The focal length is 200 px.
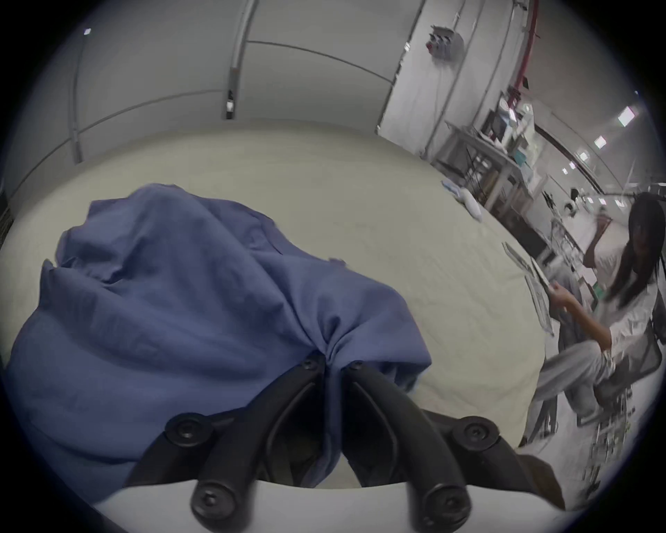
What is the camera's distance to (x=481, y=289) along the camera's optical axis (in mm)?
243

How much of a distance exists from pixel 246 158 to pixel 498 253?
56.9 cm

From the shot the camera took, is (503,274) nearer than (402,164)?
Yes

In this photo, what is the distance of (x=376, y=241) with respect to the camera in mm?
234

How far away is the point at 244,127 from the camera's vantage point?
0.42 meters

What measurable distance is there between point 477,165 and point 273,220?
8.268 feet

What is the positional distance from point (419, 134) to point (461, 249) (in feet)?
6.99

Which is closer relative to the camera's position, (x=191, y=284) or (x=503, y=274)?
(x=191, y=284)

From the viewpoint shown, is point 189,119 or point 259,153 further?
point 189,119

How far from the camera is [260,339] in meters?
0.12

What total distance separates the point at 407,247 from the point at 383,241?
36mm

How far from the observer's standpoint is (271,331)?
0.403 feet

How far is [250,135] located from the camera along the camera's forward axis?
0.38m

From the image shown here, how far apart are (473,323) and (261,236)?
259 millimetres

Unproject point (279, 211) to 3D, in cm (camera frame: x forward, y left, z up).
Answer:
(21.9, 6.3, 6.5)

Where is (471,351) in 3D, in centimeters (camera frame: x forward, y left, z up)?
(17.0, -15.4, -9.4)

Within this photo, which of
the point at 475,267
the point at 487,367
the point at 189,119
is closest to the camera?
the point at 487,367

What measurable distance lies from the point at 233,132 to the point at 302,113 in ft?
3.14

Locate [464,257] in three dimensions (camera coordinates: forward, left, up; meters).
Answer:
(0.282, -0.219, 0.017)

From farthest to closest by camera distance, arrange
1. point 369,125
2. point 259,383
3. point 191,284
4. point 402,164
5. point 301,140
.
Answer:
1. point 369,125
2. point 402,164
3. point 301,140
4. point 191,284
5. point 259,383

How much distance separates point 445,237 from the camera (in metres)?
0.30

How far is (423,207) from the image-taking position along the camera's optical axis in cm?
34.6

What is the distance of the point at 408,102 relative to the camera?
1.61 metres
